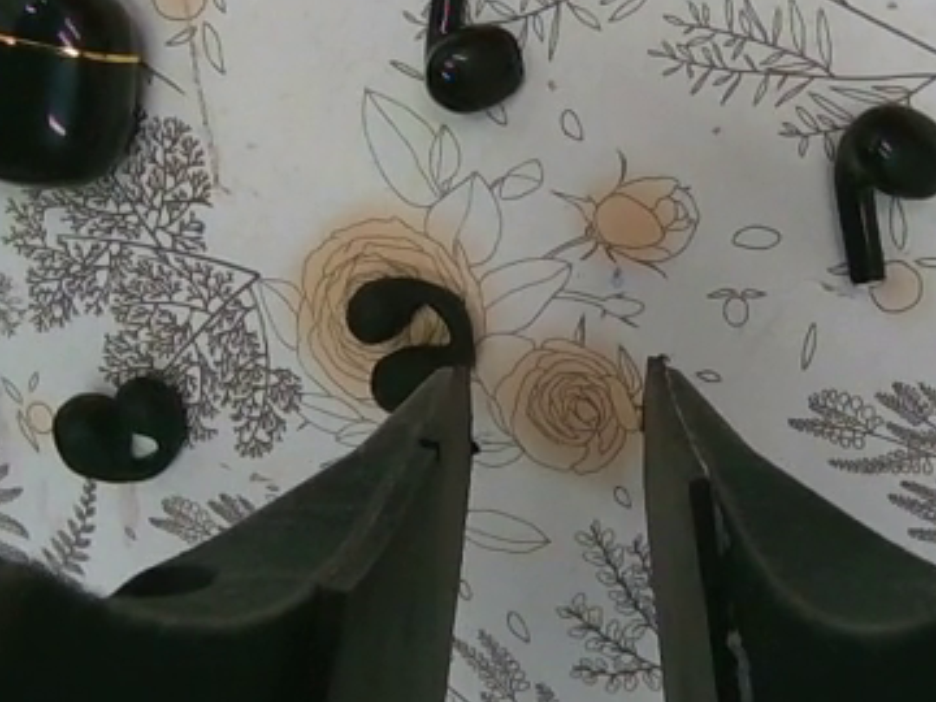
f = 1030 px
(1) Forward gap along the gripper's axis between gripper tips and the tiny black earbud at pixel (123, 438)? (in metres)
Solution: 0.030 m from the fingertips.
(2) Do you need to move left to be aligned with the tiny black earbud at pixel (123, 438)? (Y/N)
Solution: Y
